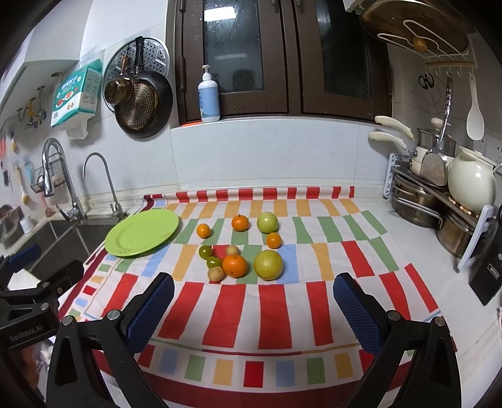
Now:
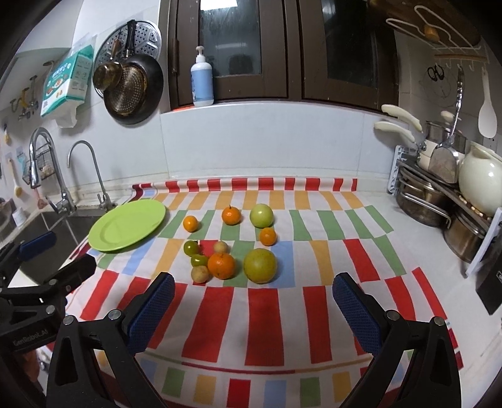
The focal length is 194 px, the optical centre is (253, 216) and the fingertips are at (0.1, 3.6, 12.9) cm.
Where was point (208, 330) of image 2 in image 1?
[225, 321]
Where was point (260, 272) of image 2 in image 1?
[269, 270]
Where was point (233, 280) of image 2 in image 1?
[245, 278]
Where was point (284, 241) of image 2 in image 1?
[288, 244]
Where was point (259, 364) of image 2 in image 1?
[271, 347]
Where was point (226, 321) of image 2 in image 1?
[241, 313]
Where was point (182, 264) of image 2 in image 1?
[198, 266]
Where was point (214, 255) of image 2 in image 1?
[228, 257]
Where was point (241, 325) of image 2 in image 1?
[254, 316]
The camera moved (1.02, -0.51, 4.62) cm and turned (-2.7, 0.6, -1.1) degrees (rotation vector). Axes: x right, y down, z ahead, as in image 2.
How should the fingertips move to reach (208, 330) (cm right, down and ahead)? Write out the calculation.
Match in image 1: (225, 321)
Lens distortion: too large to triangulate
Estimated depth ≈ 20.8 cm
Right of the camera ≈ -5.6 cm
Down from the camera ≈ 14.3 cm
From the fingertips = (right, down, depth) - fingertips = (-5.6, 14.3, 20.8) - (0.1, 3.6, 12.9) = (-5.7, 10.7, 7.9) cm
If I closed now, would that point be between the fingertips? no
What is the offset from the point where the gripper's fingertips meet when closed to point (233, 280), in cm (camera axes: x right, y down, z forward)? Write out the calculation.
Match in image 1: (245, 278)
Lens distortion: small
With the camera's turn undone = (245, 278) rotated by (2.7, -0.6, 1.1) degrees = (242, 268)
Disparity in y = 268 - 280 = -12 px
Pixels from centre = 268 - 216 = 52 px
Depth = (focal length · move down - pixels from centre · move ahead) / disparity = (194 · (-0.51) - 52 · 4.62) / (-12) = (-98.94 - 240.24) / (-12) = -339.18 / (-12) = 28.3 cm
Right of the camera ≈ -3.1 cm
Down from the camera ≈ 9.8 cm
From the fingertips = (right, down, depth) - fingertips = (-3.1, 9.8, 28.3) - (0.1, 3.6, 12.9) = (-3.2, 6.2, 15.4) cm
If I closed now, would that point be between the fingertips? no
